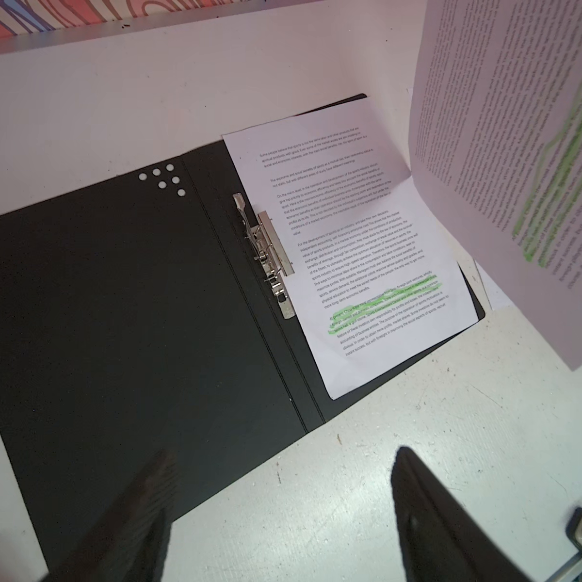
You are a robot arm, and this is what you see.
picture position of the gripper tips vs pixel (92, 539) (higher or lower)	Higher.
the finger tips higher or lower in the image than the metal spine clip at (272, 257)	Lower.
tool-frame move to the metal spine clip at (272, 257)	0.4 centimetres left, 4.5 centimetres down, 26.9 centimetres forward.
